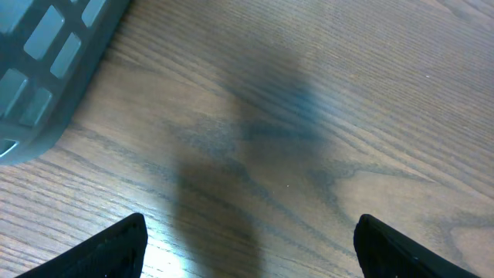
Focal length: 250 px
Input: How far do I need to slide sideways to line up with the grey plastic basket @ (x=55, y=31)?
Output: About 0.102 meters left, I think.
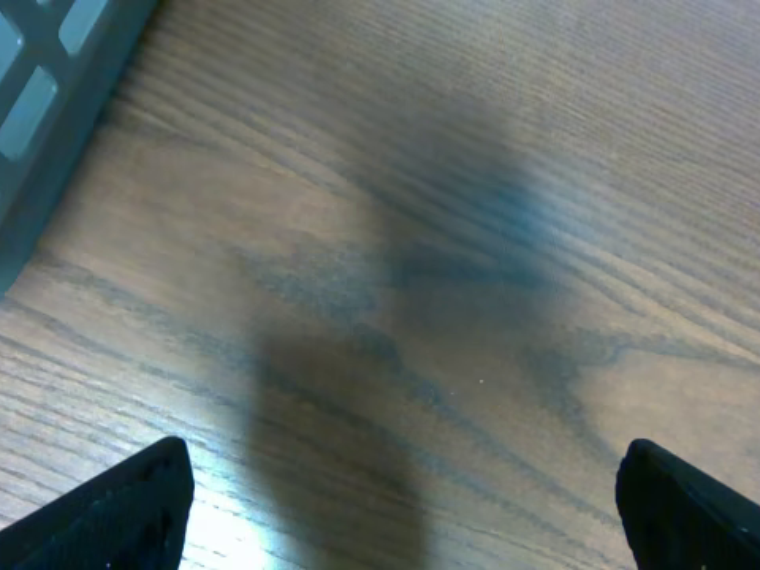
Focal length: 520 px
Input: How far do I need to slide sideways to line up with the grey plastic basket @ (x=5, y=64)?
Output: About 0.101 meters left, I think.
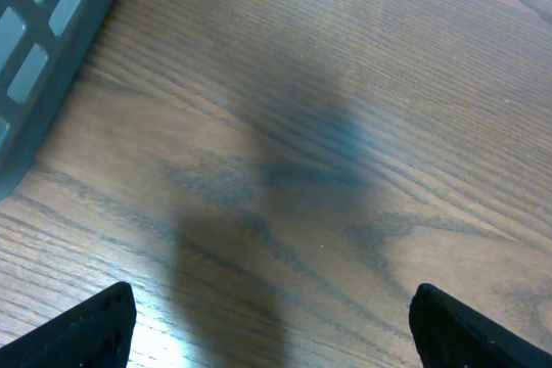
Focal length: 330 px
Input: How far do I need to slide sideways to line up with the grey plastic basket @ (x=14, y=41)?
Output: About 0.101 meters left, I think.
